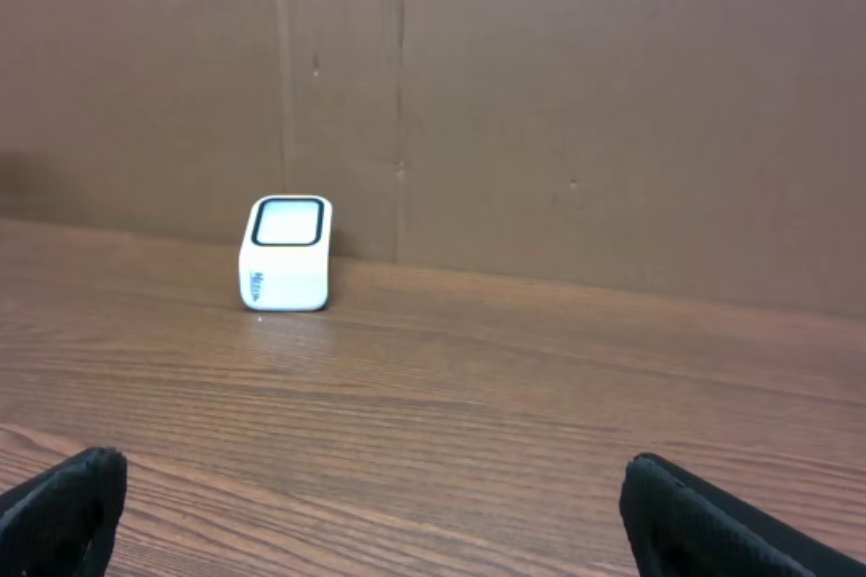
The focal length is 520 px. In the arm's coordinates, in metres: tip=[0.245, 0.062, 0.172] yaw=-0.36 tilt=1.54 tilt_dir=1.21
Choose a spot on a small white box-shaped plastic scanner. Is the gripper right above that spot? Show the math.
Small white box-shaped plastic scanner: pixel (286, 247)
Where the gripper would land: below the picture
Error right in the picture ≈ -0.093 m
Error up in the picture ≈ 0.417 m
Picture right, in the arm's axes = (cos(yaw), sin(yaw)) = (cos(-0.36), sin(-0.36)) = (0.936, -0.352)
Picture up, in the arm's axes = (-sin(yaw), cos(yaw)) = (0.352, 0.936)
Move = error right × picture right + error up × picture up = -0.093 × (0.936, -0.352) + 0.417 × (0.352, 0.936) = (0.060, 0.423) m
Target = tip + move = (0.245, 0.062) + (0.060, 0.423) = (0.305, 0.485) m
Length of the move = √(0.060² + 0.423²) = 0.427 m
Lined up (within 0.02 m)? 0.427 ≥ 0.02, so no
